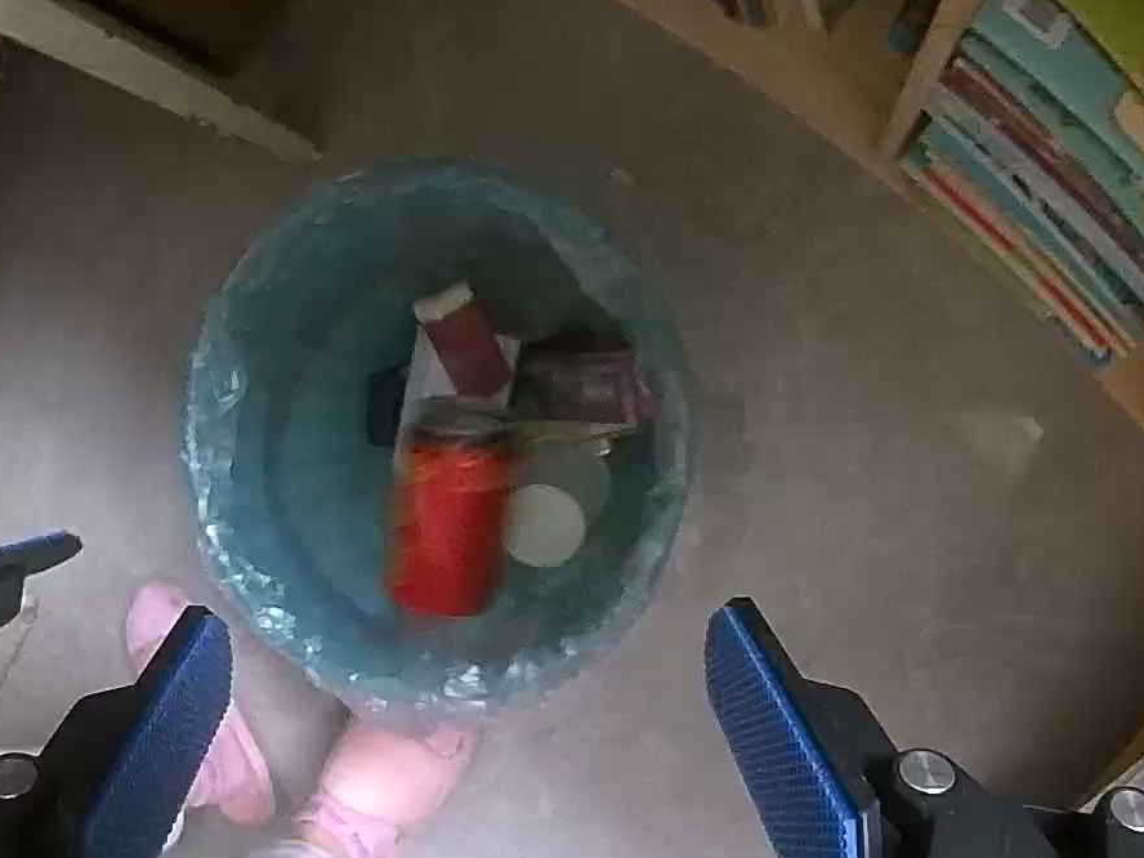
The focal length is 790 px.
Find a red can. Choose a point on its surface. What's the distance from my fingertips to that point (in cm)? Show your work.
Where the fingertips would meet: at (472, 638), depth ≈ 12.9 cm
Red can: at (452, 487), depth ≈ 42.4 cm
Forward = object depth − fingertip depth = 42.4 − 12.9 = 29.5 cm
Right of the fingertips ≈ -0.8 cm
Down from the fingertips ≈ 0.0 cm
Distance = √(forward² + right² + down²) = √(29.5² + (-0.8)² + 0.0²) = 29.5 cm
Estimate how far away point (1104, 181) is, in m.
0.299
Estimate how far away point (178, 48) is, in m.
0.600
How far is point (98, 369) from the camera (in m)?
0.713
